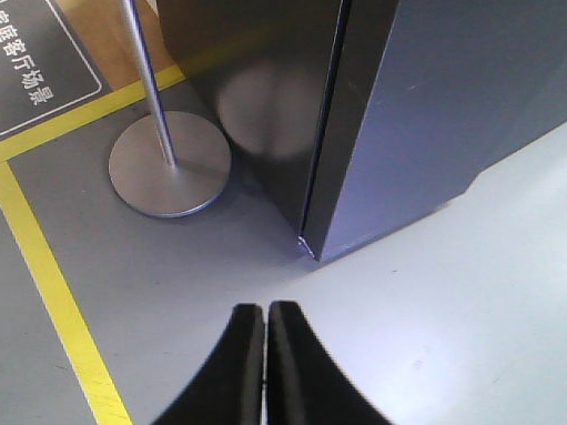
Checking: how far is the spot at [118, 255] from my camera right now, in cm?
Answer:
About 114.0 cm from the camera.
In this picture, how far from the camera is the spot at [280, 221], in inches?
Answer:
Around 46.6 in.
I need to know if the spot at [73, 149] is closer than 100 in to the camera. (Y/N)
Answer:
Y
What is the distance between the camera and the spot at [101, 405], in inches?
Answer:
It's 40.1 in away.
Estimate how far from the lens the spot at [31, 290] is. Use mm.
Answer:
Maybe 1107 mm.
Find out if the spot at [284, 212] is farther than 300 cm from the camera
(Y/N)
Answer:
N
